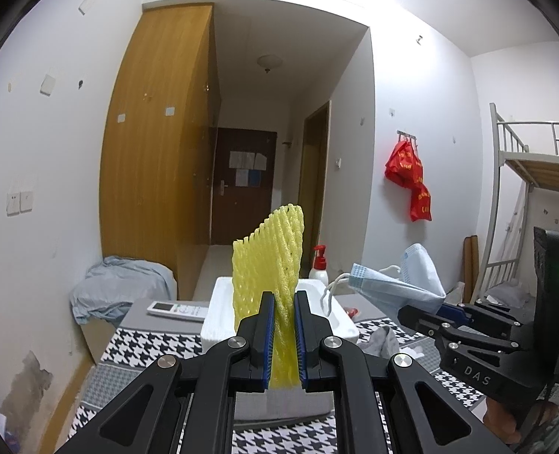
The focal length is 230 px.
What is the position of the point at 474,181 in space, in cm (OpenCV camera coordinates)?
(205.7, -51.6, 172.8)

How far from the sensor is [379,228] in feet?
5.01

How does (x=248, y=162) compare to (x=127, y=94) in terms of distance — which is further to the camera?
(x=248, y=162)

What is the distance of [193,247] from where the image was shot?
2099 millimetres

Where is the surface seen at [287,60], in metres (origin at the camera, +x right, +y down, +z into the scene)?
(0.084, -1.907, 2.110)

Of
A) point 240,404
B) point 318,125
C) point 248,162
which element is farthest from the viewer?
point 248,162

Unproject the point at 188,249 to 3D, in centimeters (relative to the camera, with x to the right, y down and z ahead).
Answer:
(-78.0, 18.7, 183.9)

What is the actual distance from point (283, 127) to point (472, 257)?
3529mm

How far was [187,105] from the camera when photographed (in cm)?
127.8

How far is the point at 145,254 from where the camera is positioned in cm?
132.8

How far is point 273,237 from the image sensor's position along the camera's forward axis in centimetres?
14.0

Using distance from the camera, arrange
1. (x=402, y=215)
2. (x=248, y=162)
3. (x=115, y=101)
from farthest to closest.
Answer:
(x=248, y=162) > (x=402, y=215) > (x=115, y=101)

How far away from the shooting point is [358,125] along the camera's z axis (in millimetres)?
1608

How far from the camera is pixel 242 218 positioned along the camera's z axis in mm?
3975

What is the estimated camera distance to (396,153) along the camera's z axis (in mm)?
1391

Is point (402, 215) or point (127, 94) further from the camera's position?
point (402, 215)

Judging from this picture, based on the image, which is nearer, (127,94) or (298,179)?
(127,94)

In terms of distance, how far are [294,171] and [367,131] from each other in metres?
1.82

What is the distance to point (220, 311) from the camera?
26.5cm

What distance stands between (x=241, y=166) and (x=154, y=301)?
3542mm

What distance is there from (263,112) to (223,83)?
1047 millimetres

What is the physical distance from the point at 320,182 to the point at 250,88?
1.95 metres

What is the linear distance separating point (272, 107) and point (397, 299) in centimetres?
420.2
